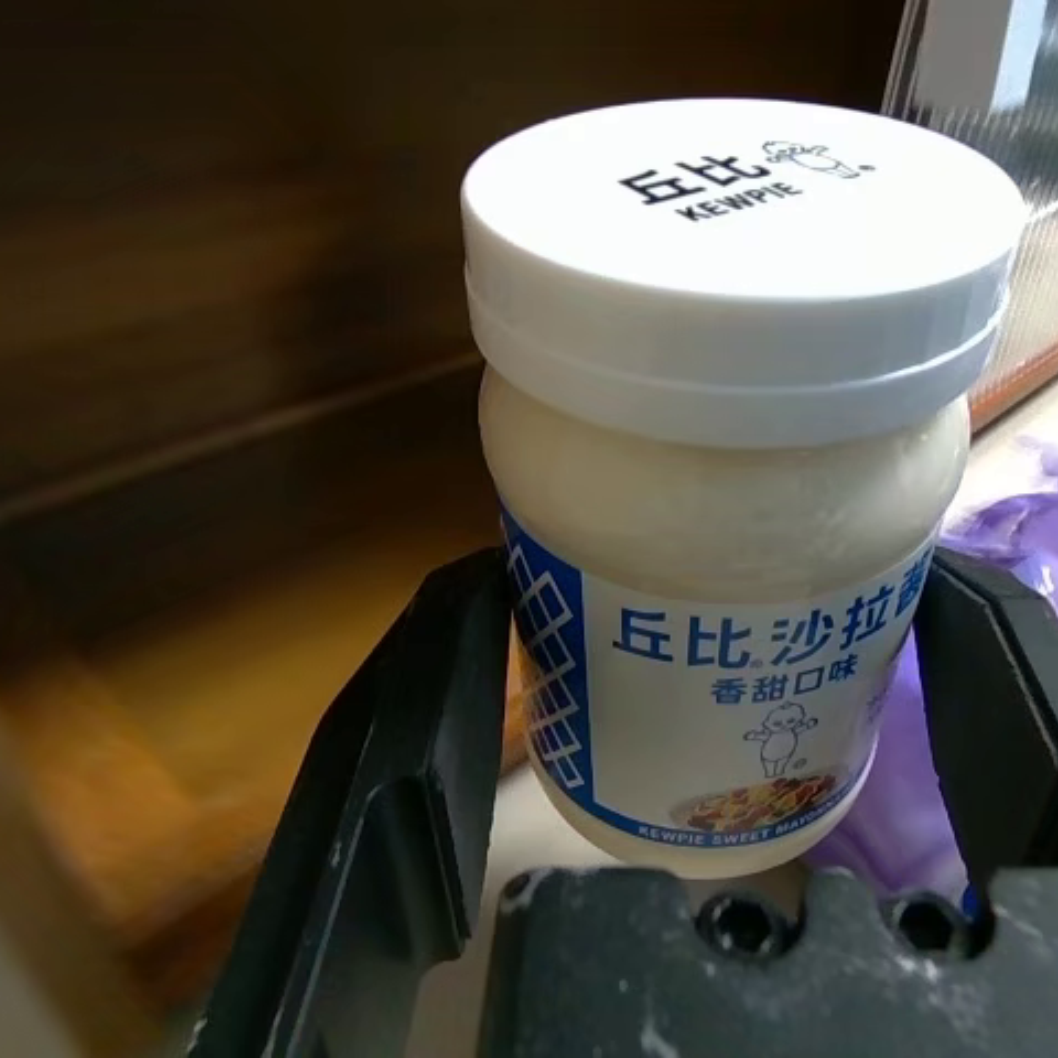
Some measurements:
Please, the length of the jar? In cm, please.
9.5

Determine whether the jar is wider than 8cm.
no

